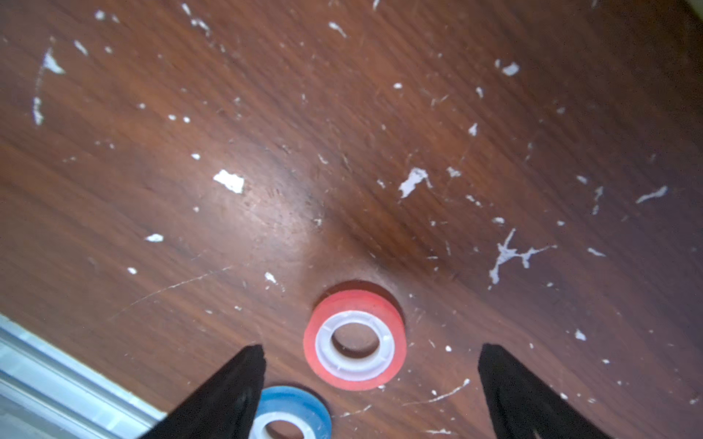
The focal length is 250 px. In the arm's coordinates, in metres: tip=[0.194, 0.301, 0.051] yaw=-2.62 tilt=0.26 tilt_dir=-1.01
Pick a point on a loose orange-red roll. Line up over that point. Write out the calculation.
Loose orange-red roll: pixel (354, 340)
Where the gripper would land: (374, 319)
Gap right in the picture ≈ -0.010 m
Gap up in the picture ≈ -0.016 m
Picture right, in the arm's axes = (cos(yaw), sin(yaw)) = (cos(-2.62), sin(-2.62)) = (-0.867, -0.498)
Picture up, in the arm's axes = (-sin(yaw), cos(yaw)) = (0.498, -0.867)
Move = gap right × picture right + gap up × picture up = -0.010 × (-0.867, -0.498) + (-0.016) × (0.498, -0.867) = (0.001, 0.019) m
Goal = tip + move = (0.194, 0.301) + (0.001, 0.019) = (0.195, 0.320) m
Distance to move = √(0.001² + 0.019²) = 0.019 m
Lined up to begin with (within 0.02 m)? 0.019 < 0.02, so yes
